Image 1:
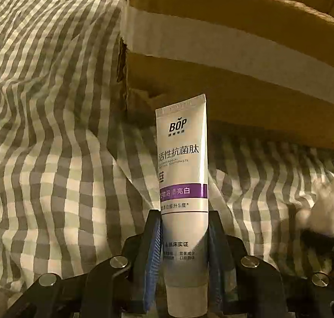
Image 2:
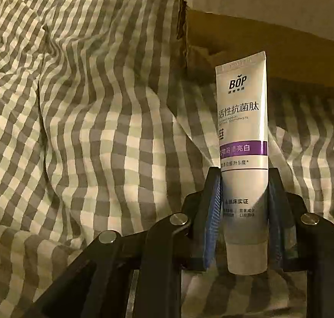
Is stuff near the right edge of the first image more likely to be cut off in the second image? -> yes
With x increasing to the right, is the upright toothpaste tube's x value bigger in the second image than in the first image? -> yes
